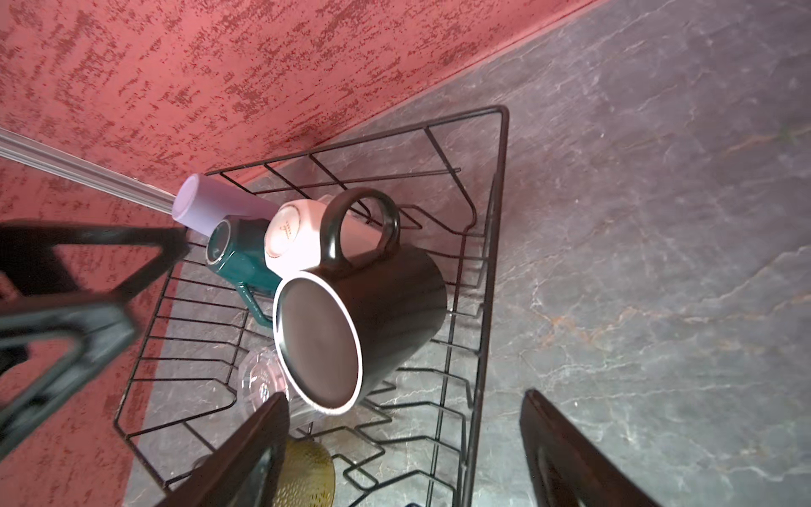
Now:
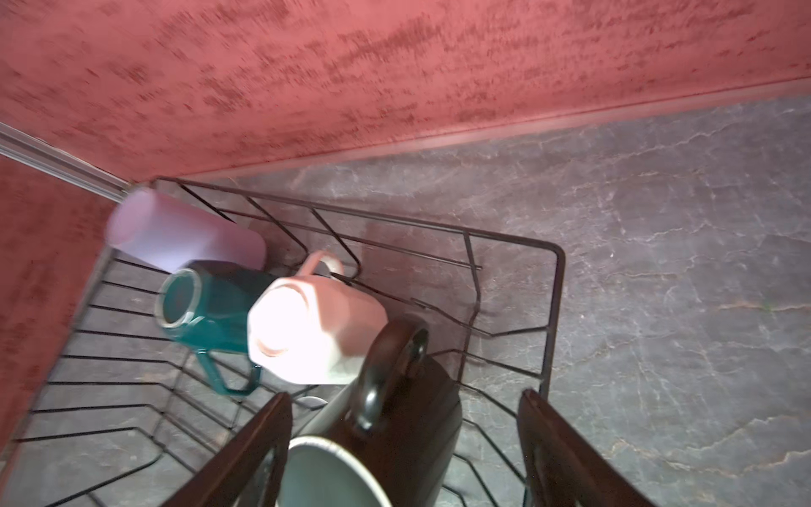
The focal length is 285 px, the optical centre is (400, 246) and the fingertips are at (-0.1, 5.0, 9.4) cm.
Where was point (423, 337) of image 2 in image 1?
[389, 210]
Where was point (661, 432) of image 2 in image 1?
[671, 291]
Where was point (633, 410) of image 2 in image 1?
[639, 276]
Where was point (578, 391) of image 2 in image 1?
[579, 271]
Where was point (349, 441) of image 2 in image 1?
[322, 271]
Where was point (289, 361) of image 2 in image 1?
[289, 257]
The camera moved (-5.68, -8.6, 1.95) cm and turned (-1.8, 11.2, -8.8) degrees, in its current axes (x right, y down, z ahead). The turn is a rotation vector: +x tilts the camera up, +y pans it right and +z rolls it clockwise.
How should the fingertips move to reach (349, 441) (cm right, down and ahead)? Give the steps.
Same point in image 1: (322, 271)
Lens distortion: small
Corrected for the turn = (322, 271) rotated by (1.8, -11.2, 8.8) degrees = (256, 246)
Shift in y = 246 - 441 = -195 px
Pixels from centre = 246 - 246 = 0 px
Depth = (focal length · move down - pixels from centre · move ahead) / shift = (285 · (-8.6) - 0 · 1.95) / (-195) = (-2451 - 0) / (-195) = -2451 / (-195) = 12.6 cm
Right of the camera ≈ -2.2 cm
Down from the camera ≈ 8.1 cm
From the fingertips = (right, down, depth) - fingertips = (-2.2, 8.1, 12.6) - (-0.1, 5.0, 9.4) = (-2.1, 3.1, 3.2) cm
Between the fingers? no
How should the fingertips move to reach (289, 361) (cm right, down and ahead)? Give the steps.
Same point in image 1: (289, 257)
Lens distortion: small
Corrected for the turn = (289, 257) rotated by (1.8, -11.2, 8.8) degrees = (219, 225)
Shift in y = 225 - 361 = -136 px
Pixels from centre = 225 - 246 = -21 px
Depth = (focal length · move down - pixels from centre · move ahead) / shift = (285 · (-8.6) - (-21) · 1.95) / (-136) = (-2451 - (-40.95)) / (-136) = -2410.05 / (-136) = 17.7 cm
Right of the camera ≈ -6.9 cm
Down from the camera ≈ 6.7 cm
From the fingertips = (right, down, depth) - fingertips = (-6.9, 6.7, 17.7) - (-0.1, 5.0, 9.4) = (-6.8, 1.7, 8.3) cm
Between the fingers? no
